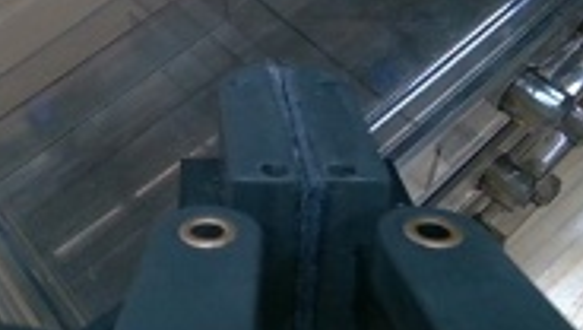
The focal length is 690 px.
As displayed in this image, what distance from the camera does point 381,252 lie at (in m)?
0.073

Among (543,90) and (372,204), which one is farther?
(543,90)

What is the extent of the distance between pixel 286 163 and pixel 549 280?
0.156 m

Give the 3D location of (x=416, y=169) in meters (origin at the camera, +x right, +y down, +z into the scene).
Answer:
(0.020, 0.000, 0.116)

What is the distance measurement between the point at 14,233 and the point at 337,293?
0.059m

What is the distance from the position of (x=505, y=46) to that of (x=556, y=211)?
0.365 feet

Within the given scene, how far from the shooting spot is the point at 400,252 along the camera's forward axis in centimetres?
7.2

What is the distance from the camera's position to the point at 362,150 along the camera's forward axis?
8.6cm

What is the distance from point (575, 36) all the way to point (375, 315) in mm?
94

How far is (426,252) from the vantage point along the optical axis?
0.235 ft

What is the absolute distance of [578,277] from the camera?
0.711ft

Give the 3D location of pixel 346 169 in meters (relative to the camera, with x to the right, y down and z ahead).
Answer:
(0.006, 0.000, 0.083)

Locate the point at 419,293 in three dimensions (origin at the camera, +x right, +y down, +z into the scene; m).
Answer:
(0.011, 0.011, 0.066)

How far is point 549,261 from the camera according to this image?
219 mm

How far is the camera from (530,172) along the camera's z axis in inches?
6.74

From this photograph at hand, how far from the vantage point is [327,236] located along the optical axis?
8.3 centimetres

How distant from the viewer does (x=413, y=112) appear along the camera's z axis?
12.0 centimetres
